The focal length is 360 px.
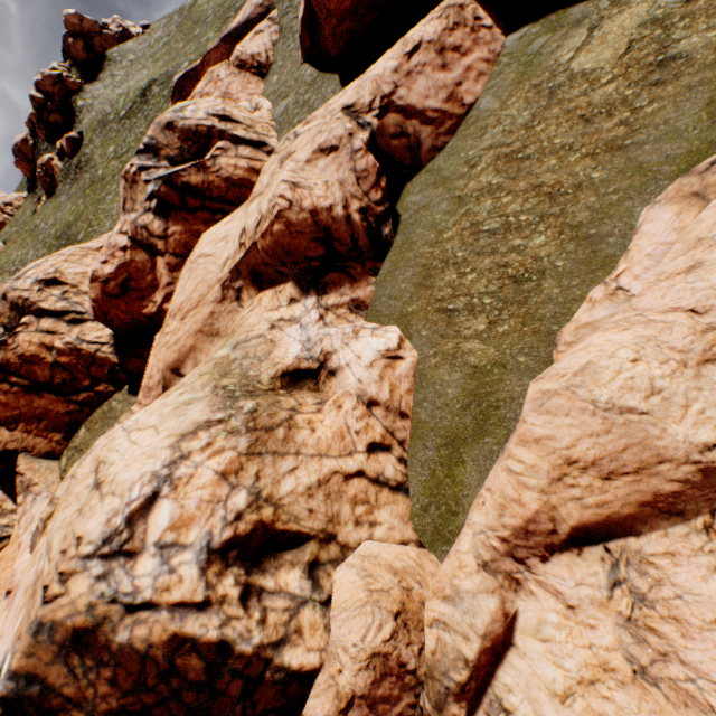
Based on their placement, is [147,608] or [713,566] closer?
[713,566]

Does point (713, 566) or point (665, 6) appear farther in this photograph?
point (665, 6)

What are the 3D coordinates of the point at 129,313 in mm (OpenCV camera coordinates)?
(-13850, -2675, 21672)

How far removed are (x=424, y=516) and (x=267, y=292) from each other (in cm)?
1011

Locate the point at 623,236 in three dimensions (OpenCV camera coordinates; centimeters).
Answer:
(706, -322, 951)

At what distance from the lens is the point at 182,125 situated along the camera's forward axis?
22.3m

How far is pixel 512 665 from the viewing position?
647cm

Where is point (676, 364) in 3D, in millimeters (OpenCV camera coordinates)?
(5553, 107, 6246)

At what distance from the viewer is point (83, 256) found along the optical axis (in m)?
27.1

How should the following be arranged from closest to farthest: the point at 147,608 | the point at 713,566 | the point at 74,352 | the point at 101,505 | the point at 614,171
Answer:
the point at 713,566 < the point at 147,608 < the point at 101,505 < the point at 614,171 < the point at 74,352

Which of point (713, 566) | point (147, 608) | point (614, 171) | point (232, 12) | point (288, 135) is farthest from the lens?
point (232, 12)

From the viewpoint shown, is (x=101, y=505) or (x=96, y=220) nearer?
(x=101, y=505)

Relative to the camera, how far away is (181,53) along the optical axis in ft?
148

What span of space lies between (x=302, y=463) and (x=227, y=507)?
6.75 feet

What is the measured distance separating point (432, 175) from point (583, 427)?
38.6 feet

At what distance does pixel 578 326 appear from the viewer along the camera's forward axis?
29.5ft

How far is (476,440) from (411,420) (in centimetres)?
202

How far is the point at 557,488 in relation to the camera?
261 inches

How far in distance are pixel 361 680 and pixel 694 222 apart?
11.5 m

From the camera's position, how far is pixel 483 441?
380 inches

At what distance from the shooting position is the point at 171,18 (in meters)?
52.8

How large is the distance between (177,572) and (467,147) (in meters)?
16.4

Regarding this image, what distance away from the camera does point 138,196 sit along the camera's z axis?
21.8 meters
